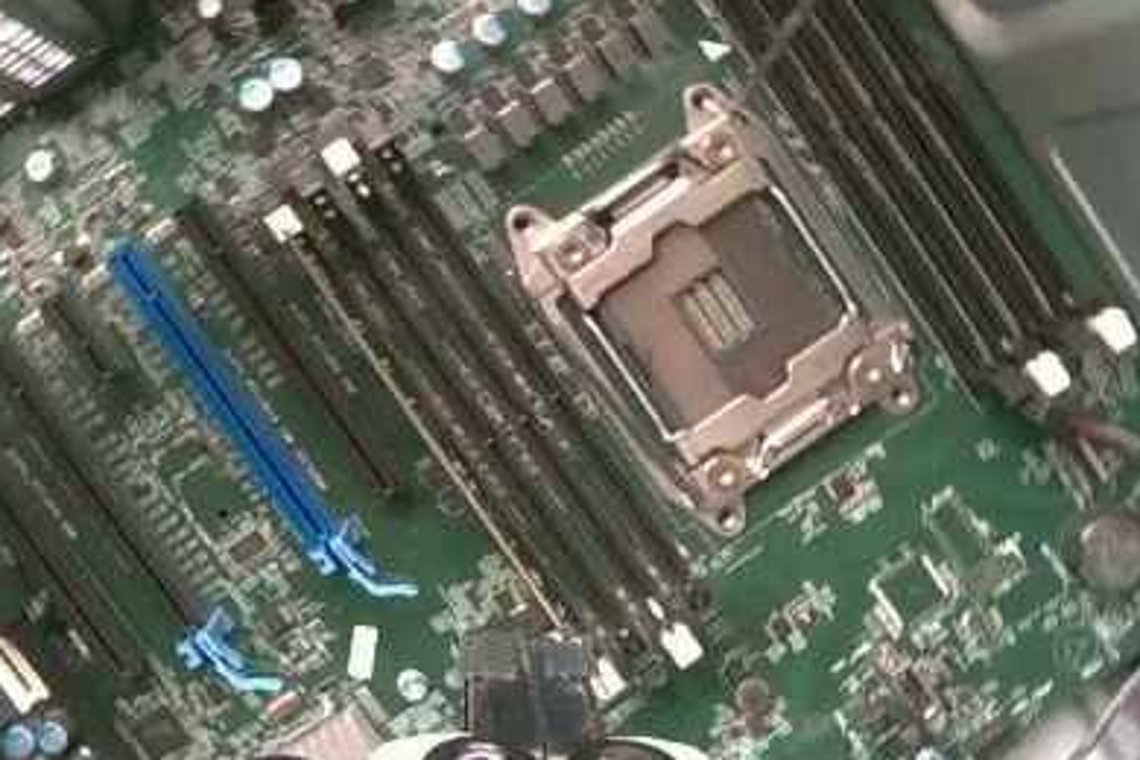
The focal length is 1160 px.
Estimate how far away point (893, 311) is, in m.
0.302
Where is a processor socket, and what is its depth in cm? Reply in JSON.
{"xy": [729, 325], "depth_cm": 30.1}
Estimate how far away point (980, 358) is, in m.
0.298
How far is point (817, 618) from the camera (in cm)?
30.6
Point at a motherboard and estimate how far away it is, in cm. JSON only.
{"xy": [536, 241], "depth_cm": 29.8}
